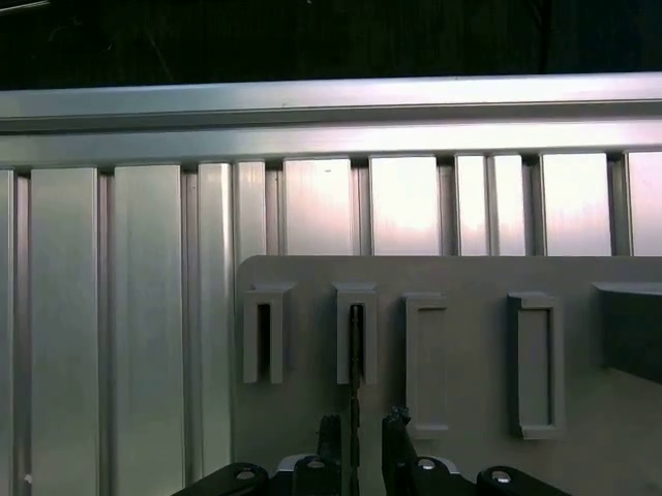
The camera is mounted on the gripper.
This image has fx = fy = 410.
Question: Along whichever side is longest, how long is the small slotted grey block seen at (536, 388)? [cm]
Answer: The object referred to as the small slotted grey block seen at (536, 388) is roughly 6.0 cm long.

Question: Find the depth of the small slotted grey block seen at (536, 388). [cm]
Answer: Measured from the camera, the small slotted grey block seen at (536, 388) is 17.0 cm away.

